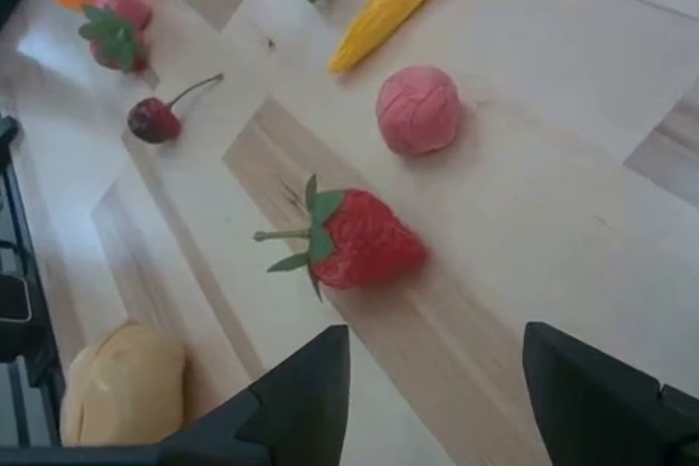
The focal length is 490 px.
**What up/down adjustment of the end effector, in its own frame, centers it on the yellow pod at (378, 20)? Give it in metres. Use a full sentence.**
The up/down offset of the yellow pod at (378, 20) from the tool axis, in the gripper's frame, is 0.075 m up.

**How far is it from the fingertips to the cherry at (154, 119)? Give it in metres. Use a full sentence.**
Distance from the claw tips to the cherry at (154, 119) is estimated at 0.212 m.

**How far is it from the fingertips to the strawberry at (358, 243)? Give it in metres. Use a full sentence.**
Distance from the claw tips to the strawberry at (358, 243) is estimated at 0.045 m.

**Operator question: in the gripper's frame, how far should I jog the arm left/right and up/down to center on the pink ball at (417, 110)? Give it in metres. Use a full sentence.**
The in-plane displacement from the gripper axis to the pink ball at (417, 110) amounts to 0.003 m left and 0.045 m up.

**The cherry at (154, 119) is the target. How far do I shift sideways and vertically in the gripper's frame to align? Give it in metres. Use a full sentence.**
In the end effector's frame, pointing the fingers straight at the cherry at (154, 119) calls for a shift of 0.132 m left and 0.034 m up.

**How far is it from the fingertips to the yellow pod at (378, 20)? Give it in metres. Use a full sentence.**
Distance from the claw tips to the yellow pod at (378, 20) is estimated at 0.138 m.

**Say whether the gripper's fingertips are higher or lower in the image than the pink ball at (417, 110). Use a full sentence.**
The gripper's fingertips are lower in the image.

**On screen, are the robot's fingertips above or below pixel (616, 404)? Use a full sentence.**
In the image, the robot's fingertips are above pixel (616, 404).

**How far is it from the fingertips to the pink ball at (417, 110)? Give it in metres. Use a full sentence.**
Distance from the claw tips to the pink ball at (417, 110) is estimated at 0.077 m.

